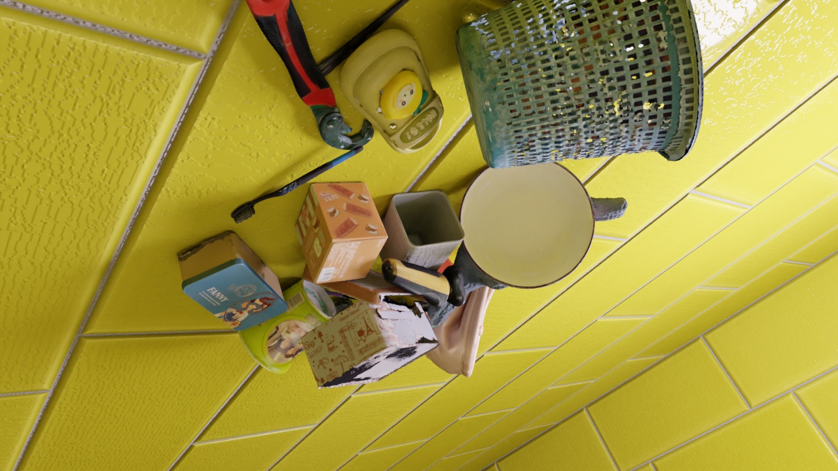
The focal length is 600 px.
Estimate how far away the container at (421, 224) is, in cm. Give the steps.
Edge pixels: (385, 229), (462, 229)
Physical size ≈ 11.3 cm
Apparent size = 462 − 385 = 77 px
Distance from the camera = focal length × physical size ÷ apparent size = 600 × 11.3 ÷ 77 = 88.1 cm
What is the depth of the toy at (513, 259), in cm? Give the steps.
Edge pixels: (443, 272), (627, 203)
Physical size ≈ 30.8 cm
Apparent size = √((627 − 443)² + (272 − 203)²) = 197 px
Distance from the camera = focal length × physical size ÷ apparent size = 600 × 30.8 ÷ 197 = 93.8 cm
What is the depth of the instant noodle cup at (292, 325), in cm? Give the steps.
Edge pixels: (254, 359), (327, 293)
Physical size ≈ 15.3 cm
Apparent size = √((327 − 254)² + (359 − 293)²) = 98 px
Distance from the camera = focal length × physical size ÷ apparent size = 600 × 15.3 ÷ 98 = 93.7 cm
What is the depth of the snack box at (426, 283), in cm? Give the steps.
Edge pixels: (393, 263), (451, 293)
Physical size ≈ 11.1 cm
Apparent size = √((451 − 393)² + (293 − 263)²) = 65 px
Distance from the camera = focal length × physical size ÷ apparent size = 600 × 11.1 ÷ 65 = 102.5 cm
